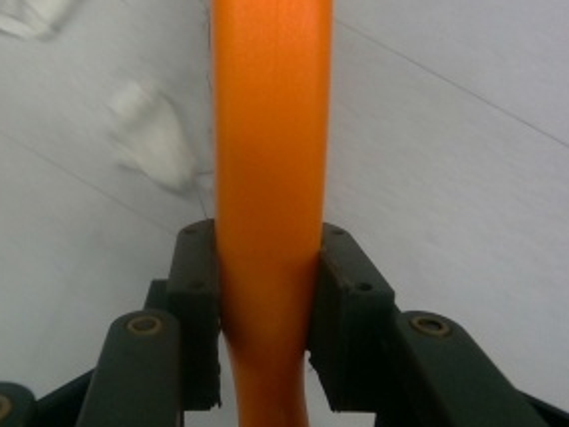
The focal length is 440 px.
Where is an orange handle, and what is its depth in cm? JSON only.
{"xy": [271, 25], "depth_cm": 7.6}
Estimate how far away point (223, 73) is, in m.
0.079
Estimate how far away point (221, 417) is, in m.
0.171
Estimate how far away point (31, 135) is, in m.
0.165
